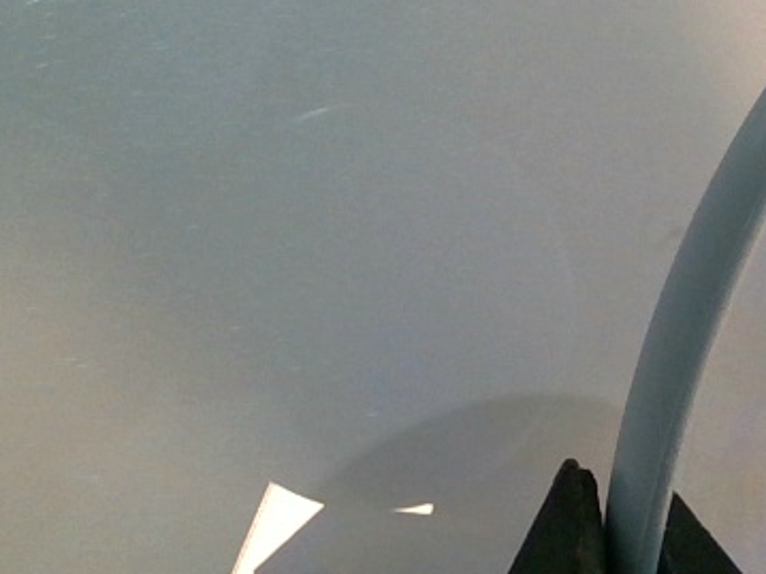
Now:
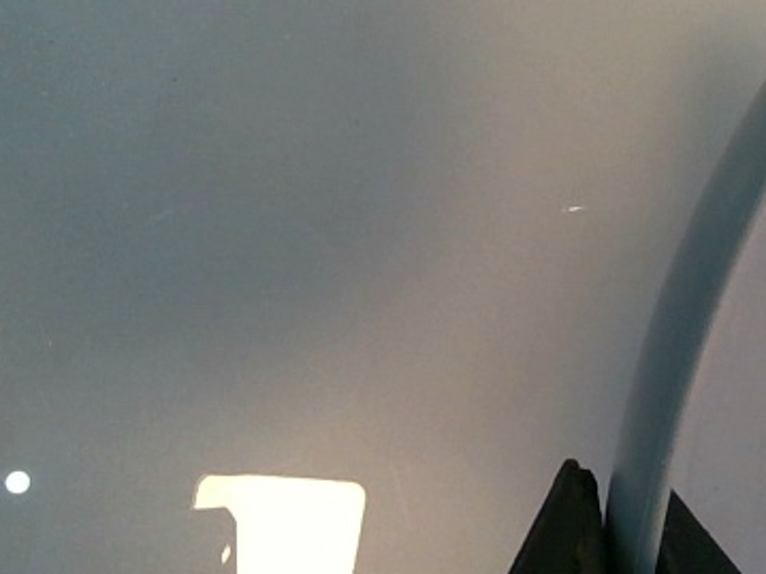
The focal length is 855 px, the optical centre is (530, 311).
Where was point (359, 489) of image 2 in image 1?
out of view
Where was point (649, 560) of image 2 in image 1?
on the gripper
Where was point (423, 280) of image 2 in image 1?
out of view
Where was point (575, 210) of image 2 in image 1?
out of view
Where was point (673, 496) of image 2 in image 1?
on the gripper
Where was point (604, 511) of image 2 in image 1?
on the gripper
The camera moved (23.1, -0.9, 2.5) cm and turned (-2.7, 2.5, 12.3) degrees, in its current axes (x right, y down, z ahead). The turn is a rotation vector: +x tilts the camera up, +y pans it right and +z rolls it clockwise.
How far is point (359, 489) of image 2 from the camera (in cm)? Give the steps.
In image 1: out of view, so can't triangulate
Depth by eye ~ 34.5 cm
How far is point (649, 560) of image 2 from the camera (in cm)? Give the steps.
In image 1: it moves with the camera, so can't triangulate
Depth by eye ~ 8.1 cm
